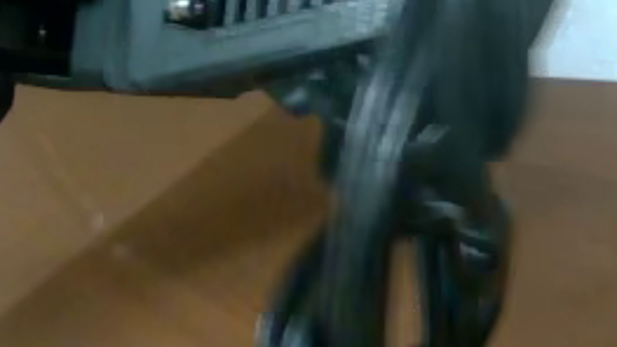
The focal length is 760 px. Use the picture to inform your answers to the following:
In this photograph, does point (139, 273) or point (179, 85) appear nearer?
point (179, 85)

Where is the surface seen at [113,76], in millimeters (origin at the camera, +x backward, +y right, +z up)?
(-172, -42, 22)

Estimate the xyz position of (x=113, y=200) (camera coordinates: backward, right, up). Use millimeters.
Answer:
(-1042, -252, -34)

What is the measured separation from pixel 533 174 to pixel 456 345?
1.938 ft

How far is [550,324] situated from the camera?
1.801ft

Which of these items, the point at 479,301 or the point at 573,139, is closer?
the point at 479,301

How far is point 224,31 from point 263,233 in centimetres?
69.7

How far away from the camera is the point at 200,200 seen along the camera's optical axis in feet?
3.292

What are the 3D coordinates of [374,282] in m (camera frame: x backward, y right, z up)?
(-0.128, 0.011, -0.018)

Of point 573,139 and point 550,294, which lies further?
point 573,139

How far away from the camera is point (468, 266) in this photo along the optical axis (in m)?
0.145

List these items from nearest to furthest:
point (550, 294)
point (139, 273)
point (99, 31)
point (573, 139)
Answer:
point (99, 31) < point (550, 294) < point (573, 139) < point (139, 273)

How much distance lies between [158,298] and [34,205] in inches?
9.82

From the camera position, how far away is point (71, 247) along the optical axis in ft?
3.347

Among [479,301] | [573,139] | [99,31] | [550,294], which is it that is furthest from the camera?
[573,139]

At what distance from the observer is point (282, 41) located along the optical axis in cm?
16.7

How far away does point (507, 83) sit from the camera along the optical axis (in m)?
0.118

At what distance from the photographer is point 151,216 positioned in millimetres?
1029

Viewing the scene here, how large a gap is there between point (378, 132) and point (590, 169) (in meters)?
0.605

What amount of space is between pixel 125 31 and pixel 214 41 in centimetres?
2.0

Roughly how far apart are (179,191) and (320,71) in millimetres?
899

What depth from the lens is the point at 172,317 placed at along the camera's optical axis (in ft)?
2.626

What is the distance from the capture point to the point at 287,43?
0.549 ft
